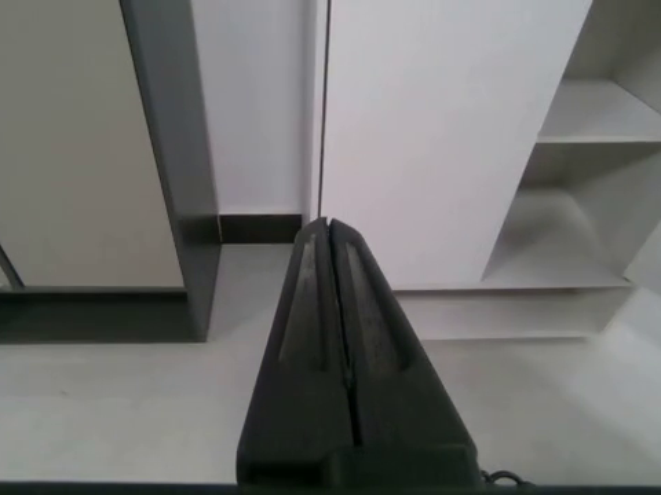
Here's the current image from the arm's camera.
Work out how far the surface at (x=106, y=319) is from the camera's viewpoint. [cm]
70.2
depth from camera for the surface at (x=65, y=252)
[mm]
550
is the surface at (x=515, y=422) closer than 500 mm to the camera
Nope
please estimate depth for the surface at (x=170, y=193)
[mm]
506
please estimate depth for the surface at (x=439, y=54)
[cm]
42.7
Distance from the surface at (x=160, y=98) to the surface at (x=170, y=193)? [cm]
10.4
